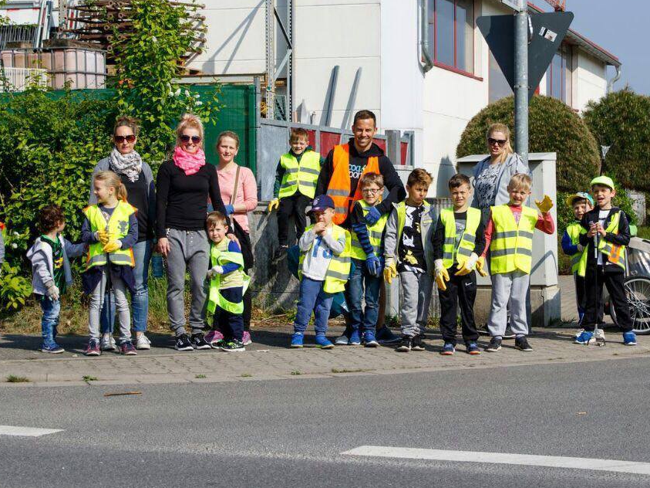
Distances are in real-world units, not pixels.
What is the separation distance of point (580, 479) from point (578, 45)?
110 feet

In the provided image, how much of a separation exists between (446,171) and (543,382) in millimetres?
17031

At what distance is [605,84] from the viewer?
4329cm

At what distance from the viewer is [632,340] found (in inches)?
409

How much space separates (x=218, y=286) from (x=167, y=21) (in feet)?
12.0

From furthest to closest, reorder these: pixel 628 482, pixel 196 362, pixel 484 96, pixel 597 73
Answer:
pixel 597 73
pixel 484 96
pixel 196 362
pixel 628 482

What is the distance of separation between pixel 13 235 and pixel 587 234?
5.56 m

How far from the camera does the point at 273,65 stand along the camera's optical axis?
2261cm

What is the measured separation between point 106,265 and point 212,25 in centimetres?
1536

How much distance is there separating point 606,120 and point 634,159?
1.45m

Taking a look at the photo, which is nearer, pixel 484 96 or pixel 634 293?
pixel 634 293

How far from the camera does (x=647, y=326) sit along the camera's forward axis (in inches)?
437

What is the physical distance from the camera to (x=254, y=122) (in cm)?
1452

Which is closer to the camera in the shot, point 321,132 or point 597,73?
point 321,132

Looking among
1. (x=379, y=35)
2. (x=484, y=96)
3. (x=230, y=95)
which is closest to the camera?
(x=230, y=95)

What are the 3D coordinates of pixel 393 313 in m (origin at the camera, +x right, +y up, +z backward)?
(0.69, -0.70, -11.56)

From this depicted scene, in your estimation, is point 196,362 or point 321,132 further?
point 321,132

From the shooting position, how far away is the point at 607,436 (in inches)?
249

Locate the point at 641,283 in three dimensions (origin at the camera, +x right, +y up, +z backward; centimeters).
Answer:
(303, -38, -1106)

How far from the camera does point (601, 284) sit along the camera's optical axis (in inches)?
413

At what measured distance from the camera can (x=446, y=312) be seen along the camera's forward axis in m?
9.83

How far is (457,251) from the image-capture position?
32.2 ft

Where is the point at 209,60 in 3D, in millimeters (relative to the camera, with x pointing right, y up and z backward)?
(-2438, 3859, -24100)
